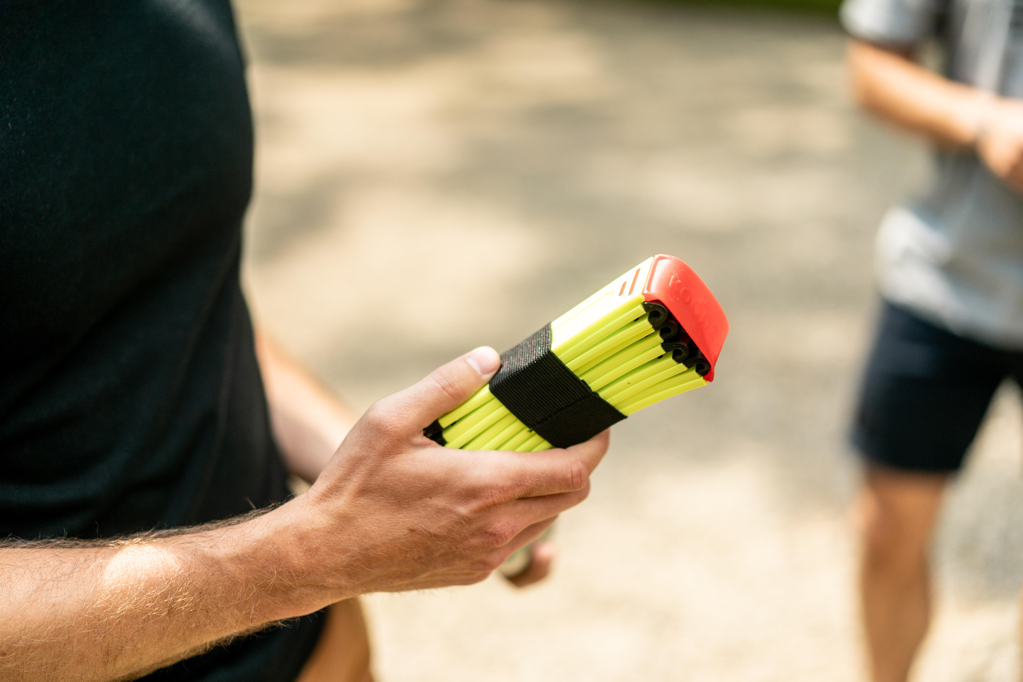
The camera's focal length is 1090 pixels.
In this image, the depth of the red plastic clip is roughly 54 cm.
From the image, the width of the folded petanque circle is estimated at 6 cm.
In this image, the depth of the folded petanque circle is roughly 57 cm.
